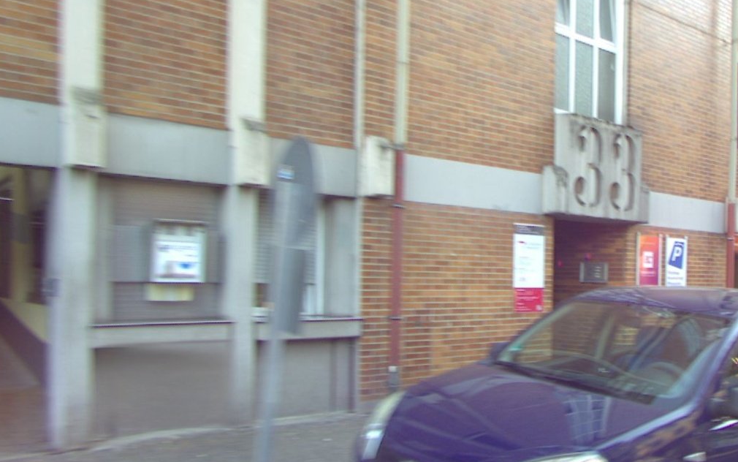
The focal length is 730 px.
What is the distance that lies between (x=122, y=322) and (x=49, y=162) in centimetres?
133

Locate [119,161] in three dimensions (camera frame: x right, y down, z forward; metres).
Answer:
(-1.94, -0.51, 6.04)

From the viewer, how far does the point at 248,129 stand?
6.31m

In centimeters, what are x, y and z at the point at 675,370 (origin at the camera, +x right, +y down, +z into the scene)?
(199, 87, 448)

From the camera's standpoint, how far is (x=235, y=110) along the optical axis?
6.53 meters

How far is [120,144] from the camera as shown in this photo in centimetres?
603

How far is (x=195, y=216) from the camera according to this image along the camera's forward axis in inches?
261

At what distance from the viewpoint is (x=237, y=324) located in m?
6.40

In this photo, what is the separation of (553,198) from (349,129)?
267cm

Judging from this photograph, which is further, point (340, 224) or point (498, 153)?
point (498, 153)

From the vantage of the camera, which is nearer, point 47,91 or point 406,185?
point 47,91

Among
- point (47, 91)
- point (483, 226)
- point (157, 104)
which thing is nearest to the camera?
point (47, 91)

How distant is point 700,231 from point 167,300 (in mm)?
7819

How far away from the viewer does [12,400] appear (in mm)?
6758

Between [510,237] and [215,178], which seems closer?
[215,178]

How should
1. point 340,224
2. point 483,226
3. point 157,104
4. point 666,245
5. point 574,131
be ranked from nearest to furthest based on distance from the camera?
point 157,104 < point 340,224 < point 483,226 < point 574,131 < point 666,245

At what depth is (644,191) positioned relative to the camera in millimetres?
9318

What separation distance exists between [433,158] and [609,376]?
3.38 m

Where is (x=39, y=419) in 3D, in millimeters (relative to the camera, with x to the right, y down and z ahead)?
(-2746, 1540, 6379)

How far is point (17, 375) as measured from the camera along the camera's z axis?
748cm

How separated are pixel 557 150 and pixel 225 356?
4606mm

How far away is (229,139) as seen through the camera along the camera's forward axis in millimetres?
6537

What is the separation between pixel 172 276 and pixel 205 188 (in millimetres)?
892
